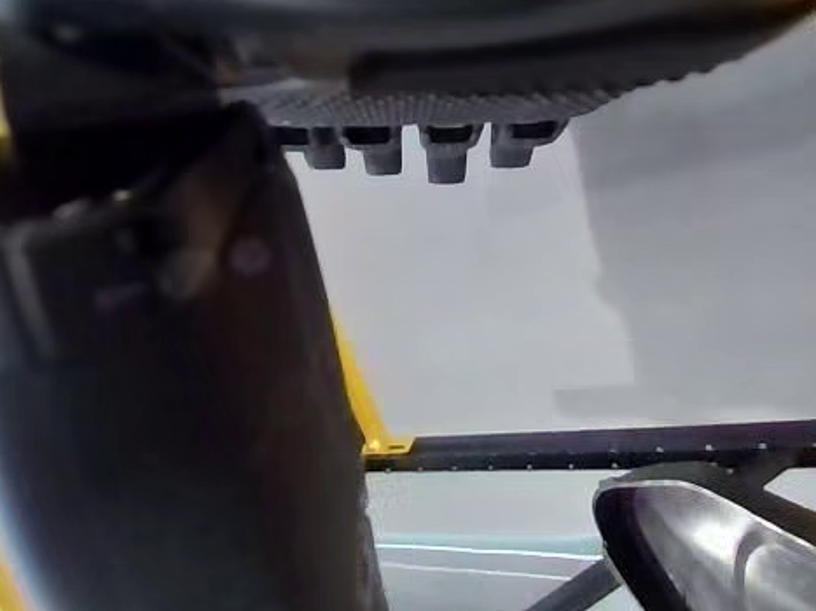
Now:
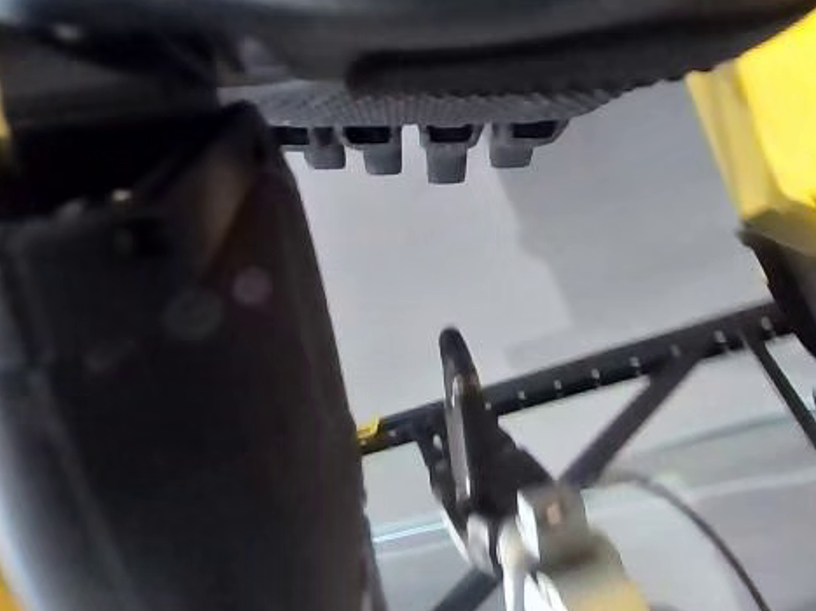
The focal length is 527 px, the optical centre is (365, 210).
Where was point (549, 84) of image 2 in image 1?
on the gripper
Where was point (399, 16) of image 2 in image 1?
on the gripper
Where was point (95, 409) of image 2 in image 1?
on the gripper
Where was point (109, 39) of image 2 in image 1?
on the gripper
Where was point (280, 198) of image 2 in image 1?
on the gripper
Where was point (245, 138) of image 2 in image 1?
on the gripper
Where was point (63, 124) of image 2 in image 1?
on the gripper
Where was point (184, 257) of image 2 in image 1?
on the gripper
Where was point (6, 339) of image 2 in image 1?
on the gripper
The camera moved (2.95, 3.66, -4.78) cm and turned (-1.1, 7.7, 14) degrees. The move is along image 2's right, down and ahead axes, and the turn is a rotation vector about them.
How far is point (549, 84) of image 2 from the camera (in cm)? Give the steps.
Match in image 1: it moves with the camera, so can't triangulate
Estimated depth ≈ 6.9 cm
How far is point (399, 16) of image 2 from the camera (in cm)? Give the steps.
Match in image 1: it moves with the camera, so can't triangulate
Estimated depth ≈ 5.5 cm
